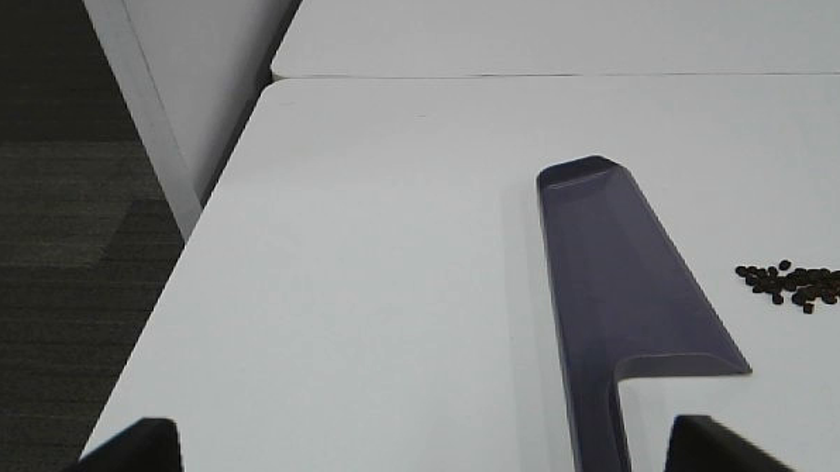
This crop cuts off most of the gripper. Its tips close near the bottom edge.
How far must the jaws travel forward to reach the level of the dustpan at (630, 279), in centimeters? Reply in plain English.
The approach-axis offset between the TCP and the dustpan at (630, 279) is 34 centimeters.
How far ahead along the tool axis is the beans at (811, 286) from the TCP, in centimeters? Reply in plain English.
The beans at (811, 286) lies ahead of the gripper tips, along the gripper axis, by 33 centimeters.
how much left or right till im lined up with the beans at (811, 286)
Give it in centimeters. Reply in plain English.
The lateral offset of the beans at (811, 286) from the gripper fingertips is 26 centimeters to the right.
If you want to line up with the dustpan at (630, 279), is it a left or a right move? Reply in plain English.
To center on the dustpan at (630, 279), the arm must translate right.
